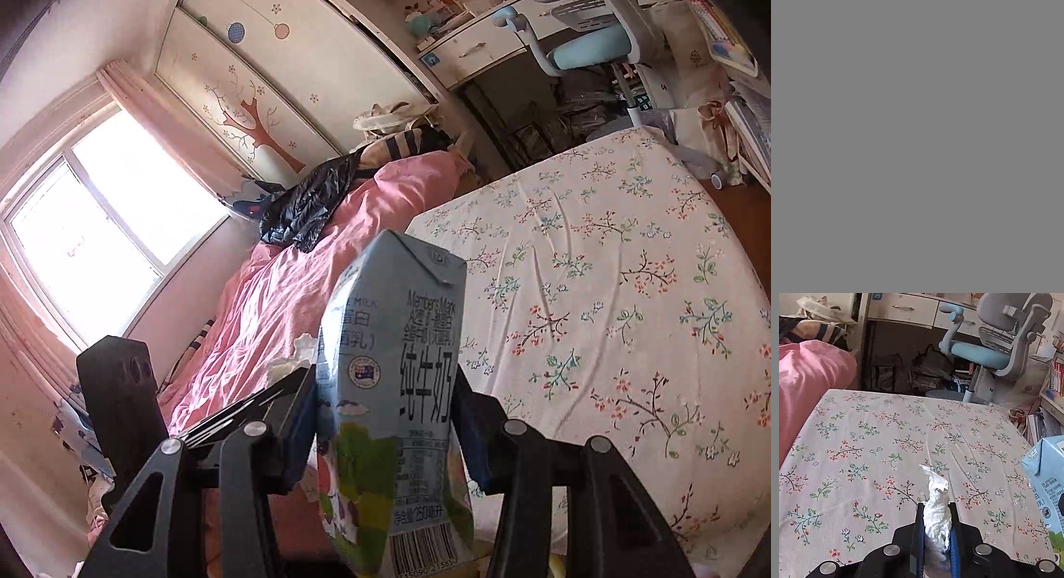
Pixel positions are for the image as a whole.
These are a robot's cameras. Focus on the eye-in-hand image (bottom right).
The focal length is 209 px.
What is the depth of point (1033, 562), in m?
0.22
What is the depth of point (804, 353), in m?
0.52
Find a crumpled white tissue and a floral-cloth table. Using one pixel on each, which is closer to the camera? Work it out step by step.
Crumpled white tissue: at (937, 518), depth ≈ 10.0 cm
Floral-cloth table: at (874, 454), depth ≈ 32.7 cm
Depths: 10.0 < 32.7
Answer: crumpled white tissue
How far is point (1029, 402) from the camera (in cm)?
108.9
